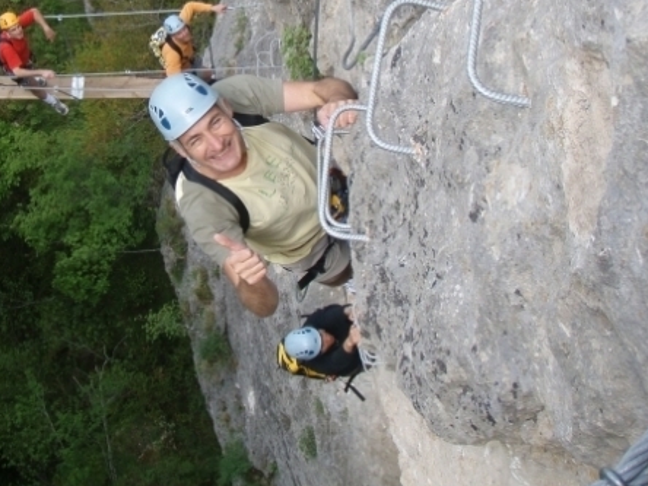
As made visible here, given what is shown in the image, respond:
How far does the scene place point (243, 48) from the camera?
900 centimetres

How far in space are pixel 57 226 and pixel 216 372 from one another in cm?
324

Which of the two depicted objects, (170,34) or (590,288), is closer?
(590,288)

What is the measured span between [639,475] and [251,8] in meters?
7.88

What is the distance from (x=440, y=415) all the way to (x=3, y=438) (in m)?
10.4

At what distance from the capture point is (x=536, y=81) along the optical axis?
281 centimetres

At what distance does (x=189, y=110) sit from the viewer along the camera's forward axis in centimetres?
371

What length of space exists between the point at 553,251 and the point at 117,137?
9.20 meters

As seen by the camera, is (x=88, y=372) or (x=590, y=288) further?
(x=88, y=372)

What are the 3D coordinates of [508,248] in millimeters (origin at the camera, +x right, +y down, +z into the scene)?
(593, 17, 3032)

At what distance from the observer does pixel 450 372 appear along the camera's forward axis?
3.43 metres

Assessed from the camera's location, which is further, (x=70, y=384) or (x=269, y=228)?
(x=70, y=384)

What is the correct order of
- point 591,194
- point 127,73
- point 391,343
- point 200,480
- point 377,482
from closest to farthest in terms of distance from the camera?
point 591,194 → point 391,343 → point 377,482 → point 127,73 → point 200,480

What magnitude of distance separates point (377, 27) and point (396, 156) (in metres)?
0.92

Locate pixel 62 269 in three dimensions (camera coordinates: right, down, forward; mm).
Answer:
(-3607, 367, 12361)

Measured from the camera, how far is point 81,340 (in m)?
13.4

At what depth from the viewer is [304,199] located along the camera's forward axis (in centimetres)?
417

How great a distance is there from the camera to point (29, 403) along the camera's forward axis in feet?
41.8

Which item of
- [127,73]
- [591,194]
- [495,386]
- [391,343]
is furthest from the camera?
[127,73]

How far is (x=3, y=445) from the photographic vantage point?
41.1 feet

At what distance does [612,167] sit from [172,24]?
637cm

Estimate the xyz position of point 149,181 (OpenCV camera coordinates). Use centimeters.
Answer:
(-227, -80, 1175)

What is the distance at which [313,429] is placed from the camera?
8.01m
